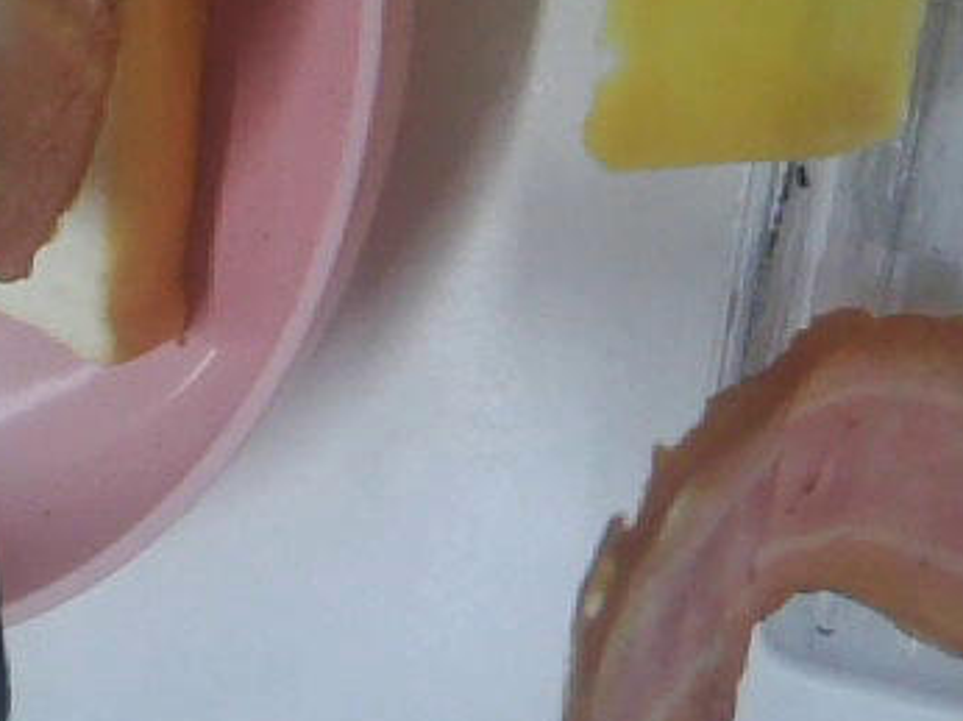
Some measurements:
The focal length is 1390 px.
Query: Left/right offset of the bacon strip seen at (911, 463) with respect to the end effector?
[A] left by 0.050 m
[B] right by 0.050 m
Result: B
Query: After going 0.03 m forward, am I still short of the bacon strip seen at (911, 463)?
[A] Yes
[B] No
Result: A
